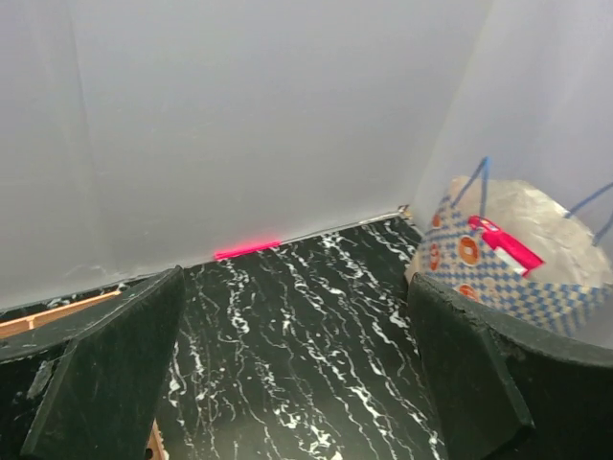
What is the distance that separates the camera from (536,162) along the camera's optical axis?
73.1 cm

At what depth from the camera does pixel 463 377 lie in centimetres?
9.8

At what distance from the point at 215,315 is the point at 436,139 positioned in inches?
27.36

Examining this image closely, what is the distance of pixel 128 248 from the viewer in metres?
0.741

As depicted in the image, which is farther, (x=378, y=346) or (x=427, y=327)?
(x=378, y=346)

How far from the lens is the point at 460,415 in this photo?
0.099 meters

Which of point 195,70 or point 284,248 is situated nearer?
point 195,70

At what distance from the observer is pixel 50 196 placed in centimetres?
61.3

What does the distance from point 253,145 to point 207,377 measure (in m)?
0.432

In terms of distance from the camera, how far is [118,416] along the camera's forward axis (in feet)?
0.314

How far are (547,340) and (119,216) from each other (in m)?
0.724

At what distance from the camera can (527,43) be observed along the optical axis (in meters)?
0.711

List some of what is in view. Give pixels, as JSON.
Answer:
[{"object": "bag", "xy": [508, 254]}]

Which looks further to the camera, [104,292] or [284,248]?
[284,248]

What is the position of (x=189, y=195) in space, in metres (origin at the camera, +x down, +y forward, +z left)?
(-0.073, 0.733, 0.216)

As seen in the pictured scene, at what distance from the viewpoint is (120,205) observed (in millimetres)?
680

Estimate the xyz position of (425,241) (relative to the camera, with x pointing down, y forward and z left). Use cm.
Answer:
(1.7, 73.9, -24.8)

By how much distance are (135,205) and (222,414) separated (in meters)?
0.397
